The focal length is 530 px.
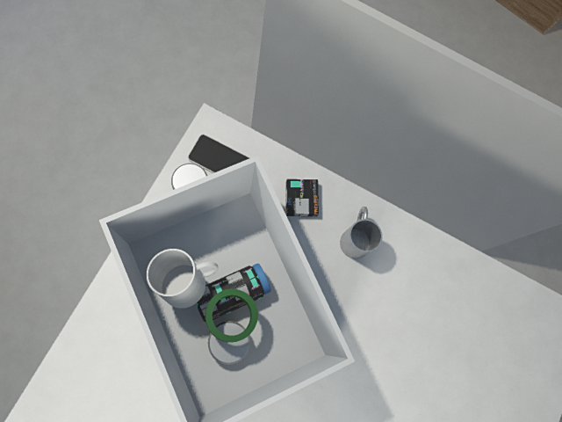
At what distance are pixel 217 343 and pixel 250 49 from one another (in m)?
1.52

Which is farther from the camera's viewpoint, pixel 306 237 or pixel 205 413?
pixel 306 237

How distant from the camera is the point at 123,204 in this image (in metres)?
2.05

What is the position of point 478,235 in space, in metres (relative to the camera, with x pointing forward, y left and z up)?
(1.972, -0.728, -0.089)

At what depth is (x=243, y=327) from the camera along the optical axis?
1.08m

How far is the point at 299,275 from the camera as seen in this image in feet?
3.36

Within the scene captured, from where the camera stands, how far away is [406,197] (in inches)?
78.20

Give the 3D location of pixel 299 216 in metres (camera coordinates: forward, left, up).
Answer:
(1.183, -0.040, -0.013)

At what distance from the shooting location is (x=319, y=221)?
3.886 feet

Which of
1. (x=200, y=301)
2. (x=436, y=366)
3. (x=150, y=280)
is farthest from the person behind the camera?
(x=436, y=366)

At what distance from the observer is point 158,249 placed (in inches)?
44.60

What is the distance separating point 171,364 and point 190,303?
11.8cm

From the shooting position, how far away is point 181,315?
1.11m

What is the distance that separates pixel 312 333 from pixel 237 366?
168 mm

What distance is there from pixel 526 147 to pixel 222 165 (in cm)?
76.2

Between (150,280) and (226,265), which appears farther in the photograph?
(226,265)

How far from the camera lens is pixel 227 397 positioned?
3.537 feet

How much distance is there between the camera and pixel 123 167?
208.7 cm

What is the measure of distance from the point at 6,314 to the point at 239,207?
1.23m

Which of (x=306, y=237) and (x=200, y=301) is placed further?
(x=306, y=237)

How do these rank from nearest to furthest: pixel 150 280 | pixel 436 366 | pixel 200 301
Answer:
pixel 150 280
pixel 200 301
pixel 436 366

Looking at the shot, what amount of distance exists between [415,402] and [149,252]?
0.64m

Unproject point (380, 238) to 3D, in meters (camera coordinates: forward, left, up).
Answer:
(1.092, -0.204, -0.057)
